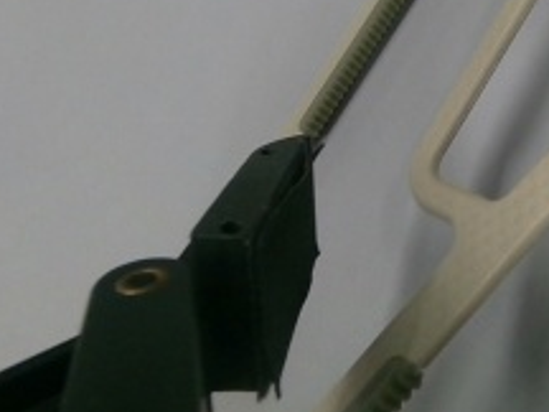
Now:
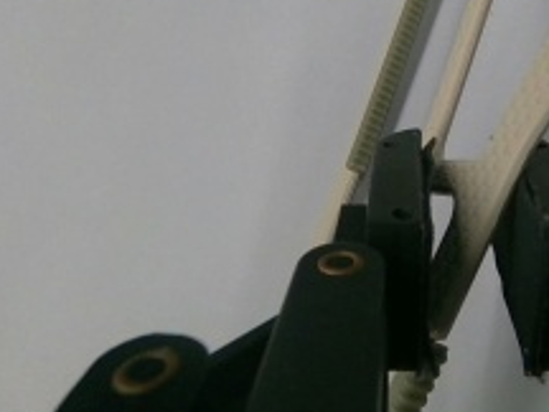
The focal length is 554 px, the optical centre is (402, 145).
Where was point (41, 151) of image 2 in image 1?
[4, 84]
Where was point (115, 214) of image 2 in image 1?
[86, 153]
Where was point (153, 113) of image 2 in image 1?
[141, 47]
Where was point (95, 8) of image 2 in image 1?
out of view
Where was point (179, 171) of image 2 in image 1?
[165, 109]
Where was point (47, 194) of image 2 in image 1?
[6, 130]
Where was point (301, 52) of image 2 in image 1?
out of view
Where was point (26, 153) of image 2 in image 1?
out of view
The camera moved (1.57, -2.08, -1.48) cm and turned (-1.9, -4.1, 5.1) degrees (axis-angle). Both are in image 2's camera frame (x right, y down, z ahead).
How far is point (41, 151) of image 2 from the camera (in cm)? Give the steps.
Match in image 1: (4, 84)
Lens distortion: small
Without the rotation = (4, 84) rotated by (1.9, 4.1, -5.1) degrees = (56, 101)
Disparity in y = 101 - 151 = -50 px
Pixels from centre = 101 - 145 = -44 px
Depth = (focal length * move down - pixels from centre * move ahead) / disparity = (554 * (-2.08) - (-44) * (-1.48)) / (-50) = (-1152.32 - 65.12) / (-50) = -1217.44 / (-50) = 24.3 cm
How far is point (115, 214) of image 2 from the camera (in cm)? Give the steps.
Match in image 1: (86, 153)
Lens distortion: small
Without the rotation = (86, 153) rotated by (1.9, 4.1, -5.1) degrees = (138, 160)
Disparity in y = 160 - 214 = -54 px
Pixels from centre = 160 - 145 = 15 px
Depth = (focal length * move down - pixels from centre * move ahead) / disparity = (554 * (-2.08) - 15 * (-1.48)) / (-54) = (-1152.32 - (-22.2)) / (-54) = -1130.12 / (-54) = 20.9 cm
